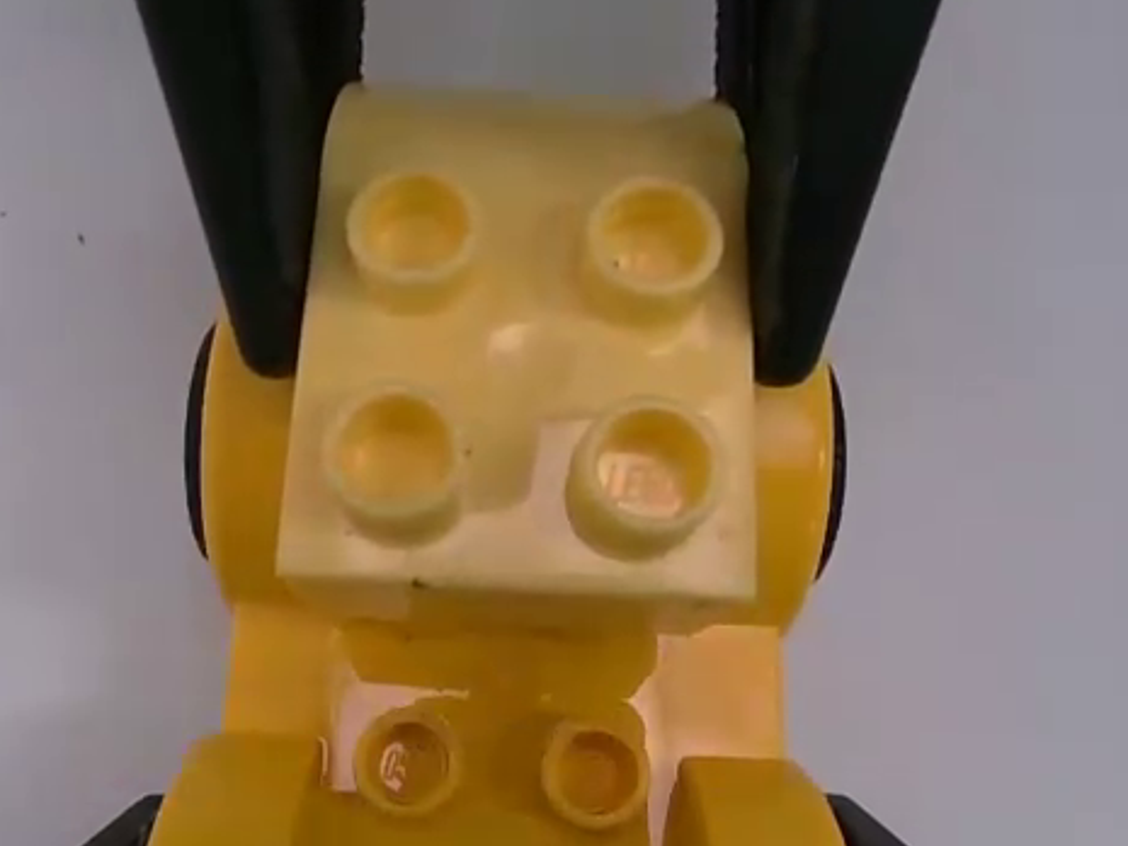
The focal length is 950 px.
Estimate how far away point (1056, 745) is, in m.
0.106
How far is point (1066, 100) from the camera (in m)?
0.132
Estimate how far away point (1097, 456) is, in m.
0.117
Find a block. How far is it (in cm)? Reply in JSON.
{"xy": [520, 447], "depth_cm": 6.5}
